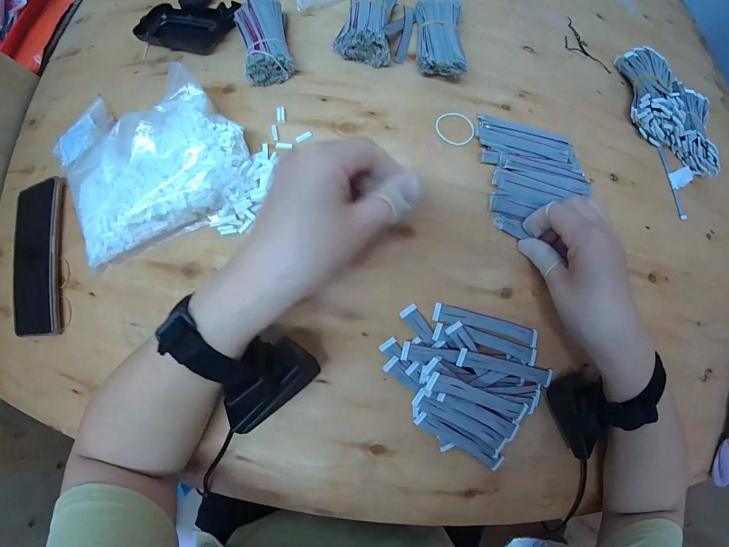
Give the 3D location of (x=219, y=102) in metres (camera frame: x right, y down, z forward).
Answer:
(-0.125, -0.155, 0.283)

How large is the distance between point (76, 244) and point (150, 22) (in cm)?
25.6

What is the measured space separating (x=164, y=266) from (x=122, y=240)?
4.4cm

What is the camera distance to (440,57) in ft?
0.84

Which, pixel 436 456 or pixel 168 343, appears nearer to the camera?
pixel 168 343

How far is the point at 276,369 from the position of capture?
0.21 metres

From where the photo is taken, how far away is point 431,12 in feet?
0.87

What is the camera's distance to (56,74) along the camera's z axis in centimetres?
29.1

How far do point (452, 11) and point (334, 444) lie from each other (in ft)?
1.27

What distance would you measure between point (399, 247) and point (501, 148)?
0.12 m

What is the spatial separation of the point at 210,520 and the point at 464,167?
488 mm

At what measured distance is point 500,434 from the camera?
24.5 cm

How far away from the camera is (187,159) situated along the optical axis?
0.771ft

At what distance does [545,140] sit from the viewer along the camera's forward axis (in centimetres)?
27.4

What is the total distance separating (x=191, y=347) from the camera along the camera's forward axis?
0.17m

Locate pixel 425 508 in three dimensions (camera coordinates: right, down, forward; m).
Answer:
(0.056, 0.190, 0.252)

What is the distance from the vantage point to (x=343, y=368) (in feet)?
0.87

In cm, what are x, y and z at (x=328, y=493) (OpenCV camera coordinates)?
(-2.4, 17.6, 25.4)

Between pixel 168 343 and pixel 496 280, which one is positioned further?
pixel 496 280

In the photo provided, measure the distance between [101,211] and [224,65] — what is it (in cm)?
18.3
